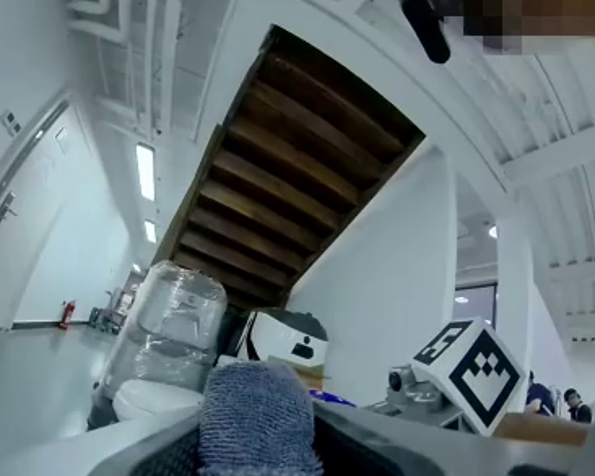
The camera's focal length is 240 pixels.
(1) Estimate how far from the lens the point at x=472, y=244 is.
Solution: I'd say 19.2ft.
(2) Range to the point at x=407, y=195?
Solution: Approximately 6.2ft.
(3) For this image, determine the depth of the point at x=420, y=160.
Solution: Approximately 6.3ft.
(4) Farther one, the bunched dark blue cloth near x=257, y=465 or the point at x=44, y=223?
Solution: Looks like the point at x=44, y=223.
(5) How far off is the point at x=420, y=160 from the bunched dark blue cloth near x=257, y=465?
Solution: It comes to 7.4ft.
